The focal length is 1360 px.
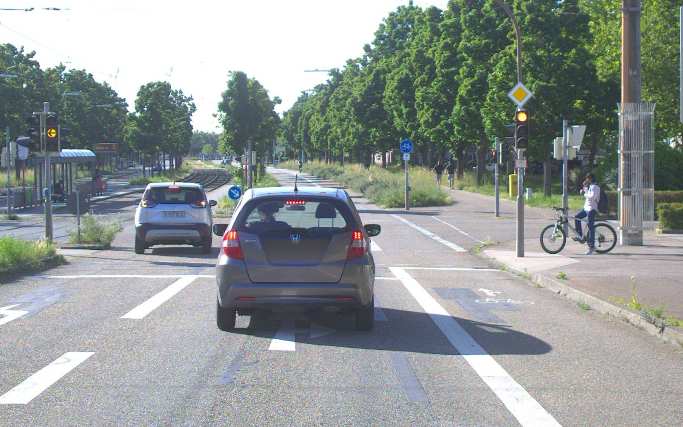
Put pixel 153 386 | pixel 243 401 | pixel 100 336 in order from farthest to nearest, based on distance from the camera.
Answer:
pixel 100 336, pixel 153 386, pixel 243 401

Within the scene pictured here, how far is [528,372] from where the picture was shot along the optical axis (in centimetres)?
1136

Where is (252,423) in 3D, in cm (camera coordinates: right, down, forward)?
(-57, 134, 874)

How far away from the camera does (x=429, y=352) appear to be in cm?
1265

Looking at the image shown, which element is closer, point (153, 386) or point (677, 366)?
point (153, 386)

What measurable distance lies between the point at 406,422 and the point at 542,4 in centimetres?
5741

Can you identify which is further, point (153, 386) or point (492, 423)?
point (153, 386)

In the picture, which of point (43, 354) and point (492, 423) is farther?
point (43, 354)

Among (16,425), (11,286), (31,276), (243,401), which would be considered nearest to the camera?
(16,425)

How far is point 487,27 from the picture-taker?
78106 mm

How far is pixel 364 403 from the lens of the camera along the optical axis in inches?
378

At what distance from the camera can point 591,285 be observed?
2049cm

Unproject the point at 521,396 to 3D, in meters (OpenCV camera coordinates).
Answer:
(1.33, 1.34, 10.04)

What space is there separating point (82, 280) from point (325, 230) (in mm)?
7689

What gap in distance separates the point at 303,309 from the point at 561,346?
2.59 meters

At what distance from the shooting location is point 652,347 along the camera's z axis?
13.4m

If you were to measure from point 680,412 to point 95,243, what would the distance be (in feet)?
80.2

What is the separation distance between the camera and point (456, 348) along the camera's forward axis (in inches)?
518

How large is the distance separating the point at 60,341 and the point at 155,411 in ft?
13.9

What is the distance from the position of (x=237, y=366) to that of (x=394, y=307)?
5974 millimetres

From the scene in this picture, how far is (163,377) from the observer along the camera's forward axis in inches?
425

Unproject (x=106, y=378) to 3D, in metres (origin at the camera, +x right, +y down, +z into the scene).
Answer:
(-1.85, 1.29, 10.68)

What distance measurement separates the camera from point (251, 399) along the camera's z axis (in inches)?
380
